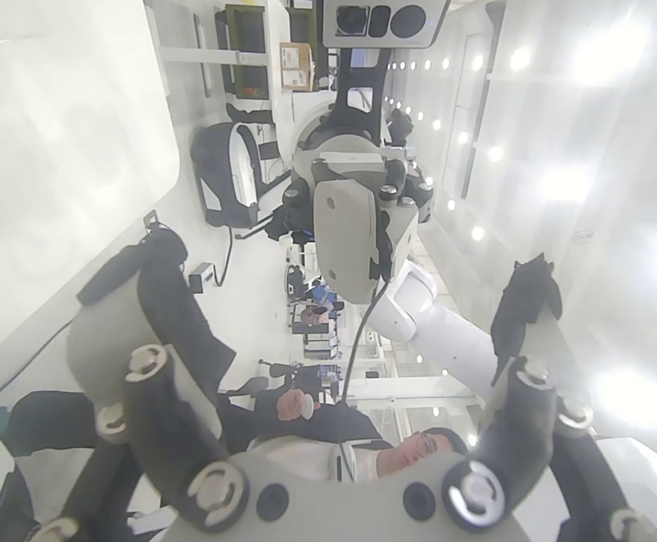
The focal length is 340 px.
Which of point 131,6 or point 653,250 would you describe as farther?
point 653,250

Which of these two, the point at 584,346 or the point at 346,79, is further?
the point at 584,346

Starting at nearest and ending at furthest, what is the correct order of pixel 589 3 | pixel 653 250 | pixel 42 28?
pixel 42 28
pixel 653 250
pixel 589 3

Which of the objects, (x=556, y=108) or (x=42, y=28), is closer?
(x=42, y=28)

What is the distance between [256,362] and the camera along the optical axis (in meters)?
3.89

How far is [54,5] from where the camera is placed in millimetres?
309

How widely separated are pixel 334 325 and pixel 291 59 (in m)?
4.39

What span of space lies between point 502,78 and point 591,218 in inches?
108.15

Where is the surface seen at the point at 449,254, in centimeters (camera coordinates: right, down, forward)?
(228.2, -31.4, 614.5)

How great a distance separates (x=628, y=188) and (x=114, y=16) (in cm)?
480.1

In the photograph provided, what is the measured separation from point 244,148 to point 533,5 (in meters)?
5.07

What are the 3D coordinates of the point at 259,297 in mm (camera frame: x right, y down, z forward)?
(-777, 297, 4034)

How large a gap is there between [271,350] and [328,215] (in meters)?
4.63

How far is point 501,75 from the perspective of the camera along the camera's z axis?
200.21 inches

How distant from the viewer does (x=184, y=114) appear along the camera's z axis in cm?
213.2

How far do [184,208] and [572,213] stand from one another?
4471 millimetres

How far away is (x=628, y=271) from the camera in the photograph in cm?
353.2

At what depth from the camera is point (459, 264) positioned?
5932mm

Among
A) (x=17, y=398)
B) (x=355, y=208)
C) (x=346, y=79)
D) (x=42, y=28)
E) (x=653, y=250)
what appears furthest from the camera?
(x=653, y=250)

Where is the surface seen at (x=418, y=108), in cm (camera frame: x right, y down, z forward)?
(184.9, -327.5, 660.2)

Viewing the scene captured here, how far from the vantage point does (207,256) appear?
2.56m

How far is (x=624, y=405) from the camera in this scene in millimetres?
3632

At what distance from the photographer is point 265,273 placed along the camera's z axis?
438.4 cm
